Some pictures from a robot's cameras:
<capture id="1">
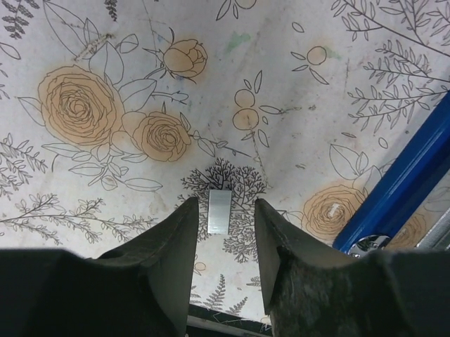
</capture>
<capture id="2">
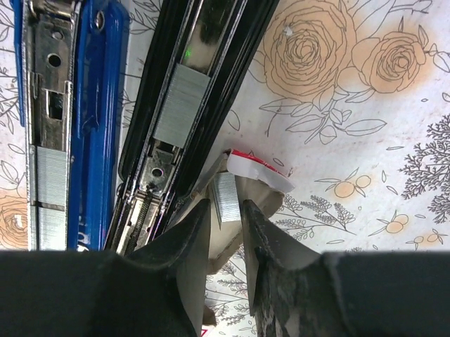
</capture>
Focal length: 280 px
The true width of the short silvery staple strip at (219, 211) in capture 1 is 1.2 centimetres.
